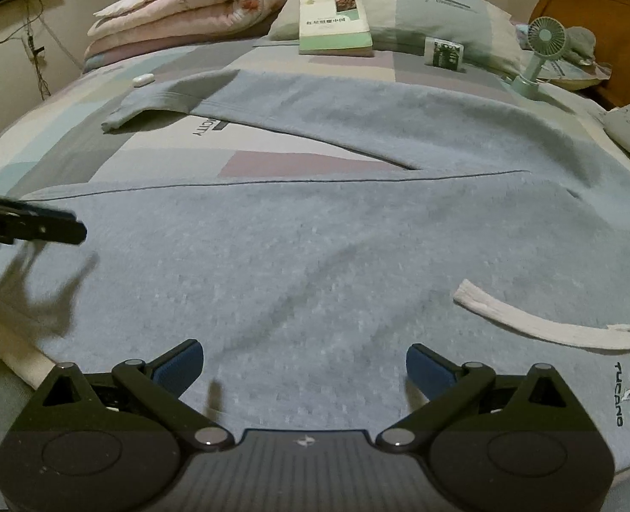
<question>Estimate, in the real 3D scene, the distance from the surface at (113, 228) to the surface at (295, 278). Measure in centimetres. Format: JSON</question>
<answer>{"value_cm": 17.4}</answer>
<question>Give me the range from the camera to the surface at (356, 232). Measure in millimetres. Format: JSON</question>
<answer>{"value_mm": 228}</answer>
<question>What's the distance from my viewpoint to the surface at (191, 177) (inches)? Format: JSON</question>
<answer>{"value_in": 11.2}</answer>
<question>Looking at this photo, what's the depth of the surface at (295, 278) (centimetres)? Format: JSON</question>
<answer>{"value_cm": 20.2}</answer>
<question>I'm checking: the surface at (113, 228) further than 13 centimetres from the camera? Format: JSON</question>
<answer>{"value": true}</answer>
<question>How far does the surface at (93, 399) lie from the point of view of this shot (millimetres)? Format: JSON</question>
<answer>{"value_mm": 58}</answer>
